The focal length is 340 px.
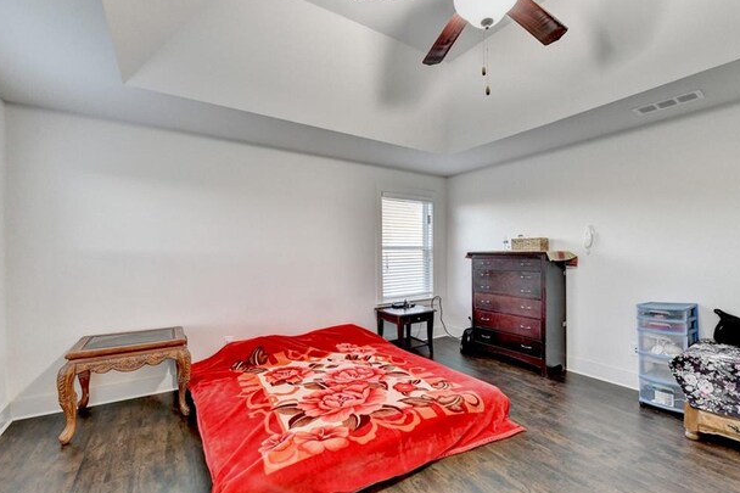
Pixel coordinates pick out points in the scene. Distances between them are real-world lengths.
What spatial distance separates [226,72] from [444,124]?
7.74 feet

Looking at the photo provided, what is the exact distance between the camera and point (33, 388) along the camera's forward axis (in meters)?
2.79

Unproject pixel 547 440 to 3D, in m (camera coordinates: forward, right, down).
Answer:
(2.31, 1.21, 1.32)

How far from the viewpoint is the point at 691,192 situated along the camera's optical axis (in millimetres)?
2903

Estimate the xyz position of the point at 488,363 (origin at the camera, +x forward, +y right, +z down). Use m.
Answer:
(3.89, 1.36, 1.34)

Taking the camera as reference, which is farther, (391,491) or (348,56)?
(348,56)

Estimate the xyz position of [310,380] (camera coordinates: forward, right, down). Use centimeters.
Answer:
(285, -49, 112)

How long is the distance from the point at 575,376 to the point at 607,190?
6.43 feet

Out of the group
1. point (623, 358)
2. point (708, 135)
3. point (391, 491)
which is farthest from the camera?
point (623, 358)

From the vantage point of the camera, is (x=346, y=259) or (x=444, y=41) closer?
(x=444, y=41)

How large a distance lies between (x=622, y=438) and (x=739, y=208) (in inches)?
81.2

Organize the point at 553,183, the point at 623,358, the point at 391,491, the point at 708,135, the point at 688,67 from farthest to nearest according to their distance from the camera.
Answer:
the point at 553,183 → the point at 623,358 → the point at 708,135 → the point at 688,67 → the point at 391,491

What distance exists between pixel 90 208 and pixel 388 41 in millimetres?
2976

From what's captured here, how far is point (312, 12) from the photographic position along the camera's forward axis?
2.57 metres

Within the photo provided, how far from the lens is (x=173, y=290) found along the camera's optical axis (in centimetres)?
330

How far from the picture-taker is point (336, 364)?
127 inches

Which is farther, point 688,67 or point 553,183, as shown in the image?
point 553,183

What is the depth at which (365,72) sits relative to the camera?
3070 mm

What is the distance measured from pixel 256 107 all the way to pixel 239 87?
0.64 feet

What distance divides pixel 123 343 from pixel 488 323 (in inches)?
141

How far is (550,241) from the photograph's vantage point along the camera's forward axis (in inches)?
156

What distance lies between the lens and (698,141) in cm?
287

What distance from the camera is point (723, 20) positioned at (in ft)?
6.76
